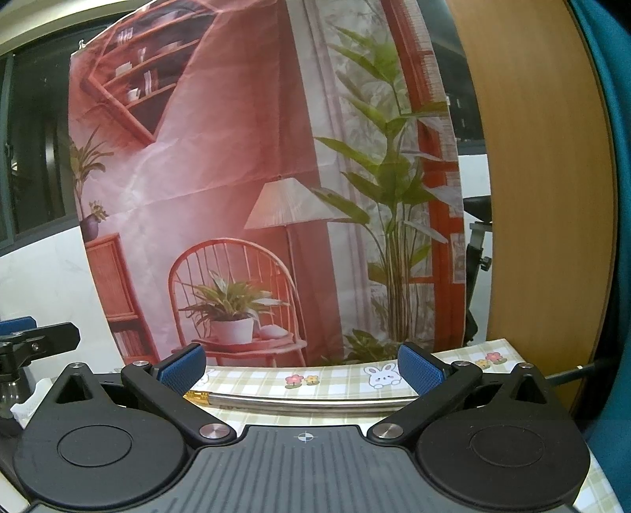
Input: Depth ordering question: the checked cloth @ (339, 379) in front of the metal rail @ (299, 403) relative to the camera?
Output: No
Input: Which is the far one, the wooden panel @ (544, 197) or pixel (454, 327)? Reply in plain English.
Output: Pixel (454, 327).
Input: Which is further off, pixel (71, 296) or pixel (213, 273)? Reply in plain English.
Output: It would be pixel (71, 296).
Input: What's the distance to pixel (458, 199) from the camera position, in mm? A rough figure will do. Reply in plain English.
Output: About 752 mm.
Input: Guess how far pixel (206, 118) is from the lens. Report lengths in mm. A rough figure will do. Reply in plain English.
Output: Approximately 744 mm.
